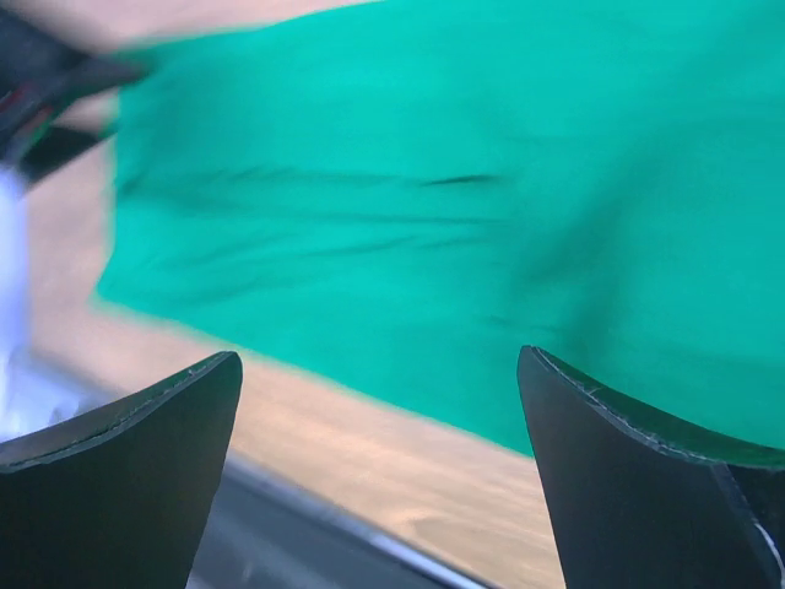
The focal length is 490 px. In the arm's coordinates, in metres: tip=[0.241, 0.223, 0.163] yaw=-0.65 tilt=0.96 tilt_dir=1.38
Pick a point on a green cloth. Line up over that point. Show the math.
Green cloth: pixel (394, 193)
Spot straight below the gripper: (520, 321)
Error right in the picture ≈ -0.076 m
Error up in the picture ≈ 0.075 m
Picture right, in the arm's axes = (cos(yaw), sin(yaw)) = (cos(-0.65), sin(-0.65)) = (0.796, -0.605)
Picture up, in the arm's axes = (-sin(yaw), cos(yaw)) = (0.605, 0.796)
Move = error right * picture right + error up * picture up = -0.076 * (0.796, -0.605) + 0.075 * (0.605, 0.796) = (-0.015, 0.106) m
Target = tip + move = (0.241, 0.223) + (-0.015, 0.106) = (0.226, 0.329) m
Length of the move = sqrt((-0.015)^2 + 0.106^2) = 0.107 m
Lined up before the move (within 0.02 m)? 0.107 >= 0.02, so no
